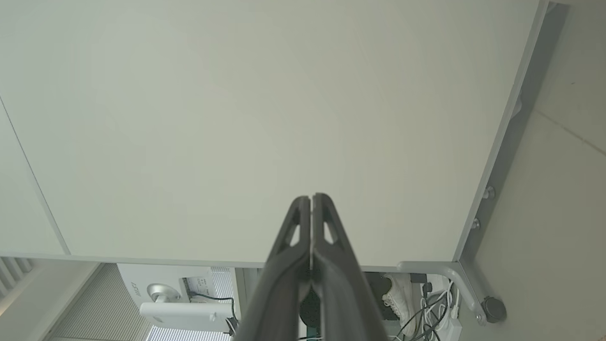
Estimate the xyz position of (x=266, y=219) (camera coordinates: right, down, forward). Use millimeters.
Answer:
(-94, 126, 824)

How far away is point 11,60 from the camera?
62.9cm

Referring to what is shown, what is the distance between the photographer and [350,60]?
2.024 feet

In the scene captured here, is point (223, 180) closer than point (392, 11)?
No

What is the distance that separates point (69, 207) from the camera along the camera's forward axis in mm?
822

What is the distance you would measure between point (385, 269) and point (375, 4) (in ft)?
2.272

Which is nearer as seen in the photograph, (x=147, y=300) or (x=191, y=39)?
(x=191, y=39)

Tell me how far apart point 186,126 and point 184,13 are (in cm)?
23.6

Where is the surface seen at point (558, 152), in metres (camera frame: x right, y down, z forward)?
(0.490, -0.034, 0.581)

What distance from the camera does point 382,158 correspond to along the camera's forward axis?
727 mm

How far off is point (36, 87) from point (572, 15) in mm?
1084

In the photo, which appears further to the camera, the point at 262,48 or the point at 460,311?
the point at 460,311

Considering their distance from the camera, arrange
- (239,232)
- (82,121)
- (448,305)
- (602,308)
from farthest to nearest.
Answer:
(448,305) → (239,232) → (82,121) → (602,308)

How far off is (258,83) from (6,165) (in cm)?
66.9

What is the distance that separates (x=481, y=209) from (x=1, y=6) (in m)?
1.204

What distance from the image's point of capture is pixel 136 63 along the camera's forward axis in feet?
2.069

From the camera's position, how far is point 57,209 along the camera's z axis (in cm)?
82.6

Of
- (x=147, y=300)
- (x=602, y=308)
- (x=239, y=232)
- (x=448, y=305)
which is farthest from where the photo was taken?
(x=147, y=300)

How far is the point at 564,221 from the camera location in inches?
22.40

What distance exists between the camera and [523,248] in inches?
27.04

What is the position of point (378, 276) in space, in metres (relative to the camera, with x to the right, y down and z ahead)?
(0.345, 0.479, 1.448)

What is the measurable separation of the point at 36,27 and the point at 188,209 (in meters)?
0.499

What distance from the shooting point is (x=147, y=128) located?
0.702m
